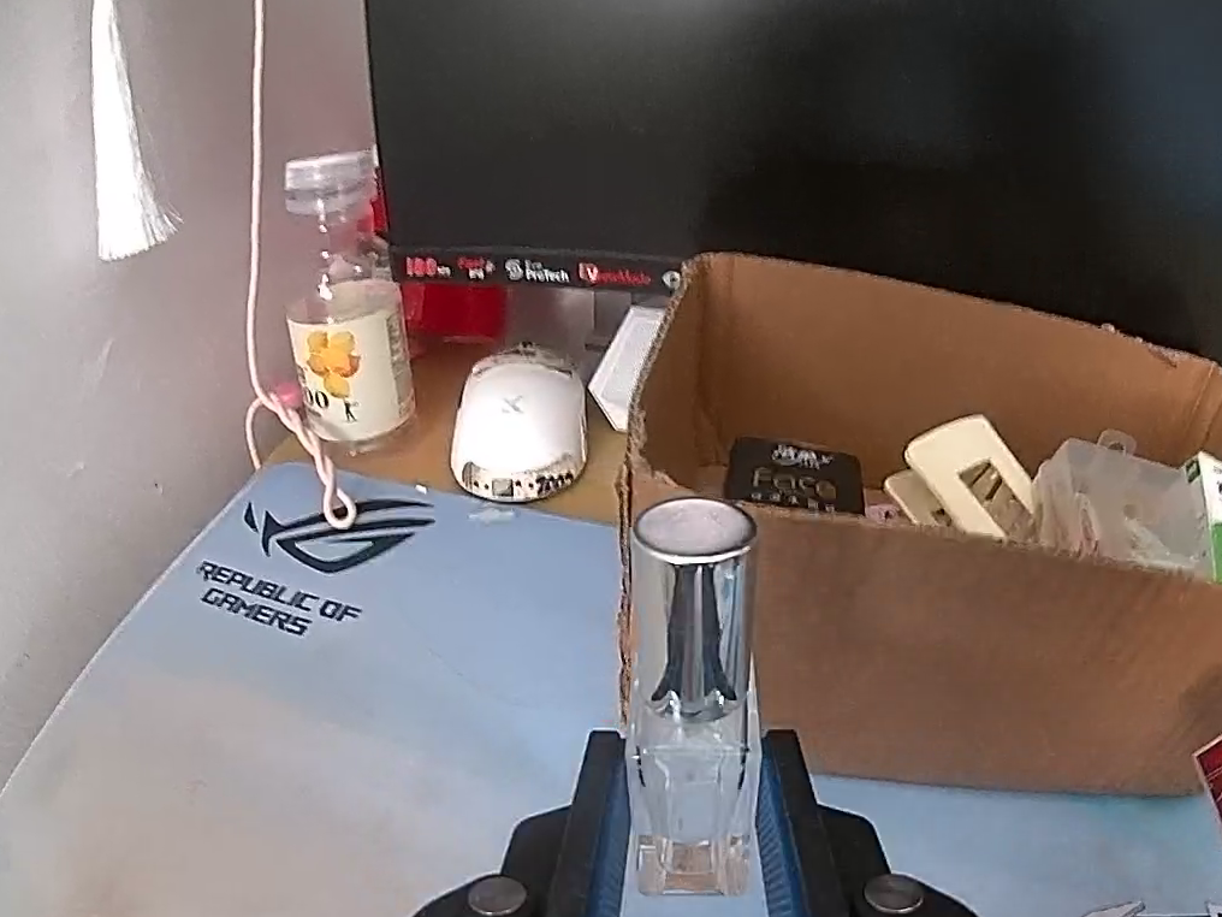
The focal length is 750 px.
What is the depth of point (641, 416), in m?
0.18
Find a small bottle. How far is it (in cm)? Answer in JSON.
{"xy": [345, 321], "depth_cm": 28.7}
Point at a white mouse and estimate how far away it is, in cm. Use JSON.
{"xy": [520, 447], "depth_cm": 31.8}
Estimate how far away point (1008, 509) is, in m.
0.22
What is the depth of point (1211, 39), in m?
0.17
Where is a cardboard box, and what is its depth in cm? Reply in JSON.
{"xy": [914, 652], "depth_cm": 17.9}
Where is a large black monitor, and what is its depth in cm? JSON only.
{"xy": [680, 72], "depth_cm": 22.2}
